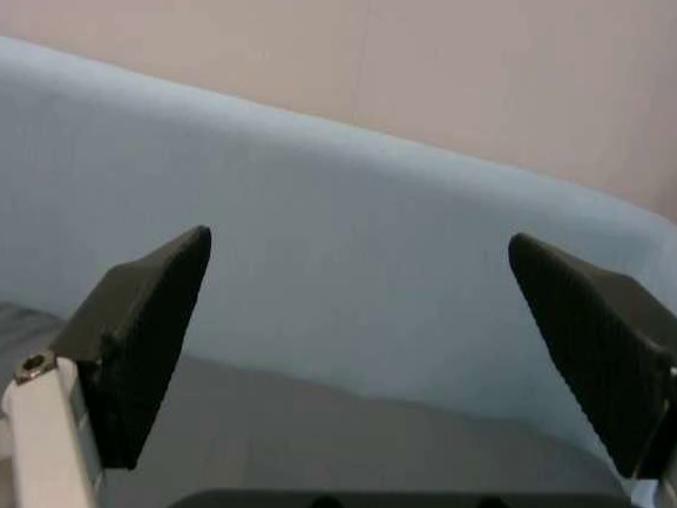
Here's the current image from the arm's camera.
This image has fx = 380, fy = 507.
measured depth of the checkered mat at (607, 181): not found
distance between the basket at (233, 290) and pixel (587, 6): not in frame
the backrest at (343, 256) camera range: 0.706 meters
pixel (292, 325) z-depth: 0.729 meters
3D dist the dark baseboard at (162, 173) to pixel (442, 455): not in frame
